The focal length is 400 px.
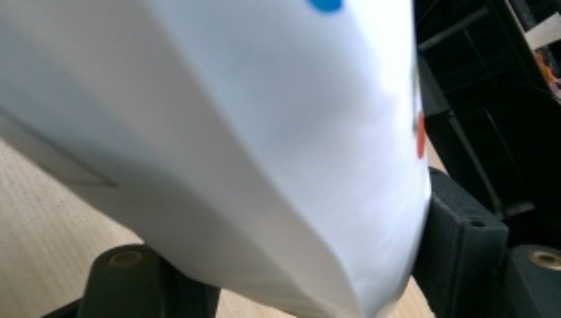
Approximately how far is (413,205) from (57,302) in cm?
12.9

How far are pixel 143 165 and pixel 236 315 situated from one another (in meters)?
0.161

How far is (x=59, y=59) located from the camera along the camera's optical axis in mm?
39

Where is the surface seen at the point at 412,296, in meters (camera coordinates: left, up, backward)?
(-0.107, -0.112, -0.321)

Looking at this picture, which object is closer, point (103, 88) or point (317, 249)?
point (103, 88)

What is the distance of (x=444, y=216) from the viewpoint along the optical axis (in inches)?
3.10

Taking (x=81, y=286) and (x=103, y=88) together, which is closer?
(x=103, y=88)

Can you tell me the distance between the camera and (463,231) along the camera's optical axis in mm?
73

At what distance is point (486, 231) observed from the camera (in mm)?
71

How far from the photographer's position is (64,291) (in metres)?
0.142

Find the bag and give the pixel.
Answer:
(194, 121)

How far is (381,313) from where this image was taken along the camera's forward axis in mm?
85

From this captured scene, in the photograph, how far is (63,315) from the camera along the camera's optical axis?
0.215 feet

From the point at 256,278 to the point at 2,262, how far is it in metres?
0.109

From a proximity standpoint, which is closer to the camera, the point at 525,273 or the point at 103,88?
the point at 103,88

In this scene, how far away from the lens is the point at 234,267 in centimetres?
6.7

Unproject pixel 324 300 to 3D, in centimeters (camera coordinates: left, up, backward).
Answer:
(-0.8, -2.7, -7.4)

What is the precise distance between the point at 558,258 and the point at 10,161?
168 millimetres
